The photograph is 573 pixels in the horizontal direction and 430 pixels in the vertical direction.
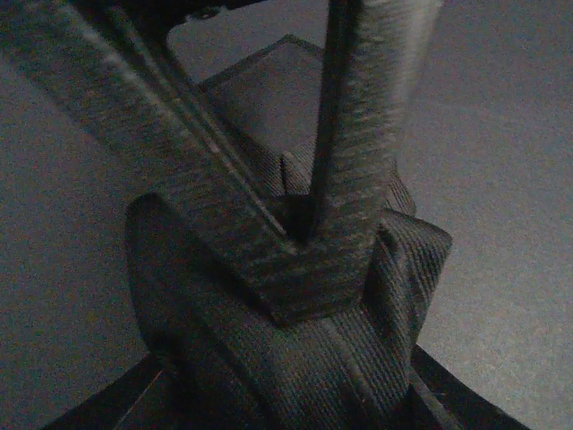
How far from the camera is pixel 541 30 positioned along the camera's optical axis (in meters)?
0.14

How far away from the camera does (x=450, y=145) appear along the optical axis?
0.13 meters

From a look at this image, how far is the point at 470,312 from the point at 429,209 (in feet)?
0.11

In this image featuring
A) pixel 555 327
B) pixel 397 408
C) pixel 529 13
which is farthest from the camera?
pixel 529 13

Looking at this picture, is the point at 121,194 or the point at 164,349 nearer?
the point at 164,349

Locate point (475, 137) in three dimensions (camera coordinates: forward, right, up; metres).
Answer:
(0.126, 0.068, 0.029)

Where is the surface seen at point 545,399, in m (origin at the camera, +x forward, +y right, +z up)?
(0.094, 0.070, -0.049)

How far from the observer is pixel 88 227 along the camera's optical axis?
0.12 metres

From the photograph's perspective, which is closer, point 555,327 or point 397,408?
point 397,408

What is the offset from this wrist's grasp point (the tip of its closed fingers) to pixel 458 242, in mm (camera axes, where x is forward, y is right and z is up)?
(16, 54, 25)

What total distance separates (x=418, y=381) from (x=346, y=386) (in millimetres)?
14

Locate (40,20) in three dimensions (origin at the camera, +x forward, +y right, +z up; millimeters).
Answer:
(38, -27, 21)

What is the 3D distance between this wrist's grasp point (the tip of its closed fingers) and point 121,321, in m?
0.05

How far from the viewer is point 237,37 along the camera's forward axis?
0.15m

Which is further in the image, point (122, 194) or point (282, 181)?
point (122, 194)

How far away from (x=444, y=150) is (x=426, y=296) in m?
0.07

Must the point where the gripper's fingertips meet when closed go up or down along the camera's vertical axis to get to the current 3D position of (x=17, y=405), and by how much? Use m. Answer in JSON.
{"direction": "down", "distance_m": 0.020}

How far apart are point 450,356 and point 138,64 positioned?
4.07 inches

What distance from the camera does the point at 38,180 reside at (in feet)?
0.42

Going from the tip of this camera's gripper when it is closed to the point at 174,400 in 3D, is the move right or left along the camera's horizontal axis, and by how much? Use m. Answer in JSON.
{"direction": "left", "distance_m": 0.025}

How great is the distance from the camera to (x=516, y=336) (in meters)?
0.10

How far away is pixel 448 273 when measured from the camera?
0.11m

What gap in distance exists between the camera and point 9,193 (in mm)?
126

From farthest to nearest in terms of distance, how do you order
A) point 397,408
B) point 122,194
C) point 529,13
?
point 529,13 > point 122,194 > point 397,408

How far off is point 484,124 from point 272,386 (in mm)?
120

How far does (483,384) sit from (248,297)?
0.07 m

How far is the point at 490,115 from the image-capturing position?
0.13 meters
